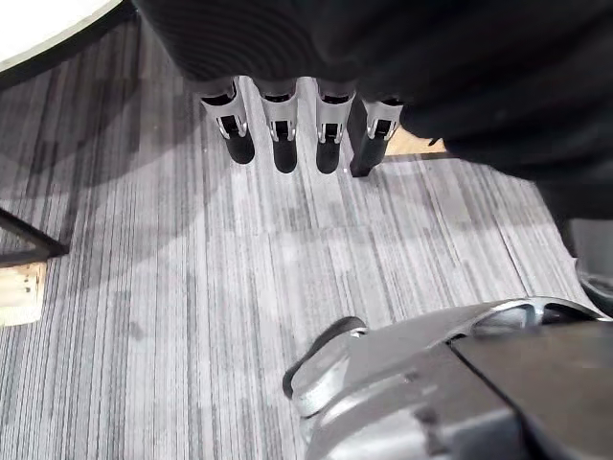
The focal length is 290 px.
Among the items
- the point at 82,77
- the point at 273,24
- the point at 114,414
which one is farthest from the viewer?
the point at 82,77

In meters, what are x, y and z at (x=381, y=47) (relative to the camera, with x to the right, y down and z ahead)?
(0.019, -0.053, 0.080)

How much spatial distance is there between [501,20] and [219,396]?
55.9 cm

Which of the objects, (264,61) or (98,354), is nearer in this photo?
(264,61)

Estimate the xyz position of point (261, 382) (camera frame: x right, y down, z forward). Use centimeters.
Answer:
(-9.3, 25.0, 50.4)

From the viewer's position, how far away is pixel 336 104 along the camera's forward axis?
0.508 feet

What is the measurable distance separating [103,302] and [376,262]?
515mm

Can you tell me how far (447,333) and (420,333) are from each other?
0.063ft

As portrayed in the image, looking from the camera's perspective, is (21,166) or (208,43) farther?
(21,166)

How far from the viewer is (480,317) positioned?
0.181 m

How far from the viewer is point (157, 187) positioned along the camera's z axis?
0.580m

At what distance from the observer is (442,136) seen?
105 mm

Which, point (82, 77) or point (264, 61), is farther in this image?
point (82, 77)

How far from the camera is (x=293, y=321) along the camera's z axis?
0.552 metres

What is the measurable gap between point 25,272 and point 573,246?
0.693m

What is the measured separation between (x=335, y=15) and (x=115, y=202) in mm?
608

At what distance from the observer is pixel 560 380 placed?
113 millimetres

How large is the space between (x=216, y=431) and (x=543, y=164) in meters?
0.551

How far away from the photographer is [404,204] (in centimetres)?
69.0

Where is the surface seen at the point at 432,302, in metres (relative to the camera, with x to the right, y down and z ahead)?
(0.250, 0.134, 0.613)

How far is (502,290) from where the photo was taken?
0.641 metres

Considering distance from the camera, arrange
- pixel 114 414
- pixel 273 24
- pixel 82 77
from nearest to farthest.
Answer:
pixel 273 24 → pixel 114 414 → pixel 82 77

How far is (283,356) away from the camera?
0.527m
